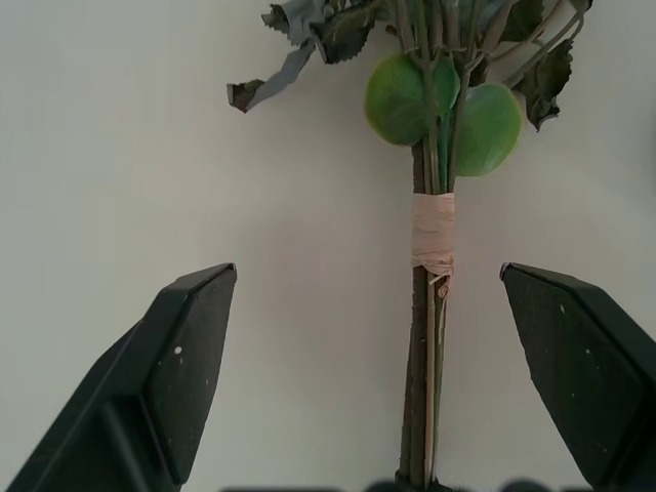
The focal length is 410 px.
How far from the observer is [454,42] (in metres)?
0.112

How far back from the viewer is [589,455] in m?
0.070

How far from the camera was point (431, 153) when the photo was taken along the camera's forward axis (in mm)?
117

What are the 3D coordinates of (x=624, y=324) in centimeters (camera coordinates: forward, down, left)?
(6.7, 1.3, -5.0)

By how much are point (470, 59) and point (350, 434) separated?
11.4 cm

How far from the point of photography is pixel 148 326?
6.7 cm

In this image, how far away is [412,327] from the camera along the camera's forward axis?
0.115 meters

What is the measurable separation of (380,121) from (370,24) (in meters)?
0.033

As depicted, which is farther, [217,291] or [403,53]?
[403,53]

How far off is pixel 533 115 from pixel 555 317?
0.281ft

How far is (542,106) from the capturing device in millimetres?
135

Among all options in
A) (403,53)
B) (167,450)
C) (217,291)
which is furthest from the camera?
(403,53)

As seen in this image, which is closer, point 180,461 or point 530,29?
point 180,461

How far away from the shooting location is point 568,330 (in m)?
0.075

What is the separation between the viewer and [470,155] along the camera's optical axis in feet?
0.386

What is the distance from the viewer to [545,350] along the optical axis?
0.085 metres

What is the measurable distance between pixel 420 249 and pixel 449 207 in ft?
0.050

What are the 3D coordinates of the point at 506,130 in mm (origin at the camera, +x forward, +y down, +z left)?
(116, -34, -52)

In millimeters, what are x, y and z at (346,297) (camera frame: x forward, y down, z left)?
(126, 15, -6)

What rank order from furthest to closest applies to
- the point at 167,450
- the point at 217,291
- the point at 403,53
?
the point at 403,53, the point at 217,291, the point at 167,450

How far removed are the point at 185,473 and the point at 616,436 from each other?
2.80 inches

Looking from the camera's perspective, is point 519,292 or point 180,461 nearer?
point 180,461
